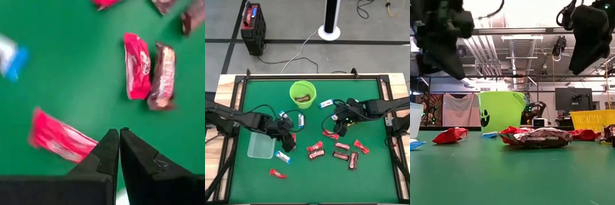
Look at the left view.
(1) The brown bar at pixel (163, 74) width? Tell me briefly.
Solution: Side to side, the width of the brown bar at pixel (163, 74) is about 27 mm.
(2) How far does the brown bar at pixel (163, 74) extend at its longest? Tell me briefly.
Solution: Taking its longest dimension, the brown bar at pixel (163, 74) measures about 87 mm.
